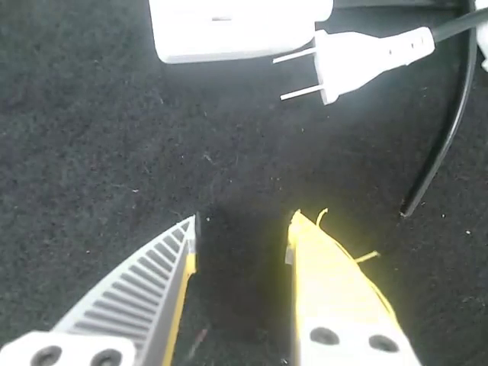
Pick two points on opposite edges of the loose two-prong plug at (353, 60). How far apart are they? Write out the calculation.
Actual span ≈ 1.8 cm
Edges: (340, 33), (365, 83)
Span in pixels = sqrt((365 - 340)^2 + (83 - 33)^2) = 56 px
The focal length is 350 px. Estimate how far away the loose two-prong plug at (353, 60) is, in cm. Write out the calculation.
Distance from the camera = focal length * actual span / span in pixels = 350 * 1.8 / 56 = 11.2 cm
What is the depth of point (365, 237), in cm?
14.2
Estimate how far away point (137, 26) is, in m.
0.11
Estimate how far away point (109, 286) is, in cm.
8.9
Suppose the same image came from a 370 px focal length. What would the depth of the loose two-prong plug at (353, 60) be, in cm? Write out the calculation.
Distance from the camera = focal length * actual span / span in pixels = 370 * 1.8 / 56 = 11.9 cm
